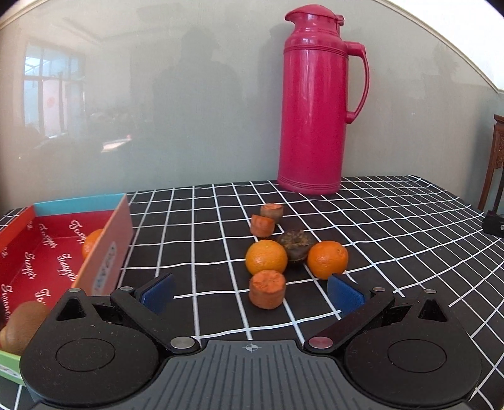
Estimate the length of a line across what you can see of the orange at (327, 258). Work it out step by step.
Physical size ≈ 4.0 cm
Endpoints: (308, 267), (347, 251)
Size in pixels = sqrt((347 - 308)^2 + (267 - 251)^2) = 42 px
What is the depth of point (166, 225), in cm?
31.0
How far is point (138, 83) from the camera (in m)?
0.376
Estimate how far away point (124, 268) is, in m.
0.223
